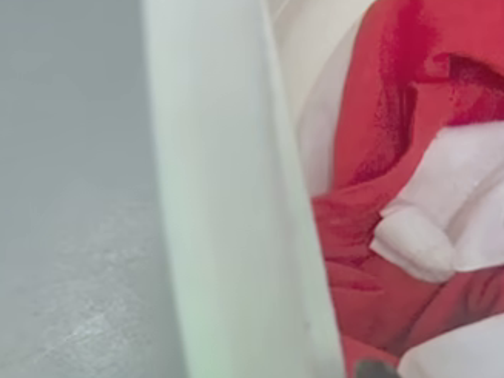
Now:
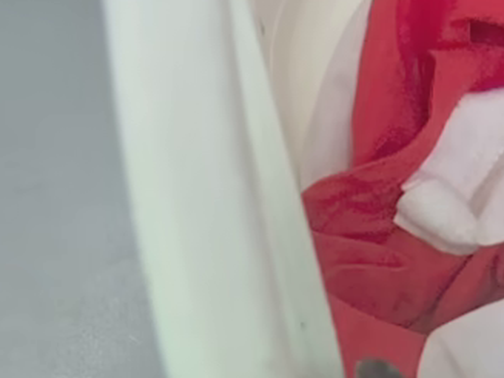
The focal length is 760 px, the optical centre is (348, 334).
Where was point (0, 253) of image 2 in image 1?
out of view
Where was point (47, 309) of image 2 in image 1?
out of view
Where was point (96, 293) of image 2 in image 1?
out of view
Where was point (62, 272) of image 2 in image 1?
out of view
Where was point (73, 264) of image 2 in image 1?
out of view
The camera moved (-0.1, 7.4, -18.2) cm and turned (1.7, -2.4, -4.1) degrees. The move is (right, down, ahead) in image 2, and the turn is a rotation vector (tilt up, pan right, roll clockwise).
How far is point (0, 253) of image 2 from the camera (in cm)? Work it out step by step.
Same point in image 1: out of view, so can't triangulate
Depth by eye ≈ 39.4 cm
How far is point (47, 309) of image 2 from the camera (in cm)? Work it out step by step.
Same point in image 1: out of view, so can't triangulate
Depth by eye ≈ 39.4 cm
